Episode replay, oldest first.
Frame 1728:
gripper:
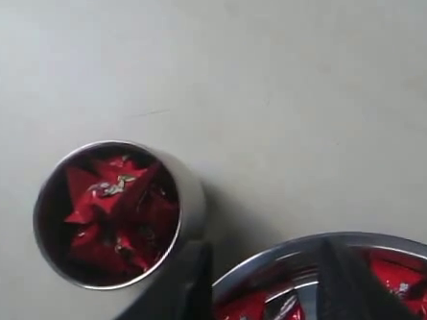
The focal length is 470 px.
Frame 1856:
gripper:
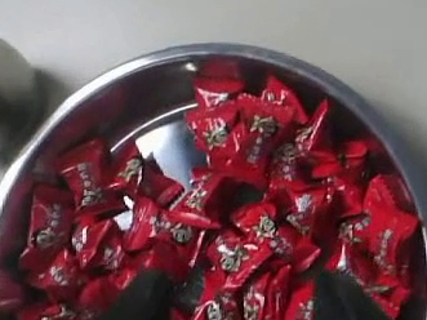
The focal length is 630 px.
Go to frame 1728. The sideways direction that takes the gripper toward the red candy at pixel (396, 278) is right.
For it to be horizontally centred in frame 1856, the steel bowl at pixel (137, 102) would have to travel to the right.
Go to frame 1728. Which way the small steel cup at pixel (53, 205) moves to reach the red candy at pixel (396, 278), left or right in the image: right.
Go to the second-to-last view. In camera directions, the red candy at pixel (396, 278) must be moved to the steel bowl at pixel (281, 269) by 2.5 inches left, 0.2 inches up and 0.1 inches back.
